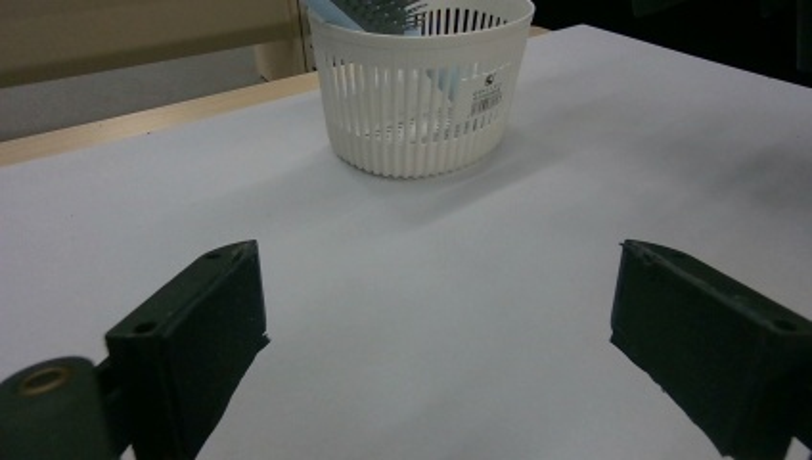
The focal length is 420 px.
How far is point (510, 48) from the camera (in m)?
0.262
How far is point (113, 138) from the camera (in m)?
0.382
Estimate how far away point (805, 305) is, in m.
0.227
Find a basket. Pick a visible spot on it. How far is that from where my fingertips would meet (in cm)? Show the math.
Where the fingertips would meet: pixel (441, 257), depth: about 11.4 cm
Basket: pixel (416, 89), depth: about 25.9 cm
Ahead = object depth - fingertip depth = 25.9 - 11.4 = 14.5 cm
Right of the fingertips: about -0.3 cm
Down from the fingertips: about -9.5 cm
Distance = sqrt(ahead^2 + right^2 + down^2) = sqrt(14.5^2 + (-0.3)^2 + (-9.5)^2) = 17.3 cm
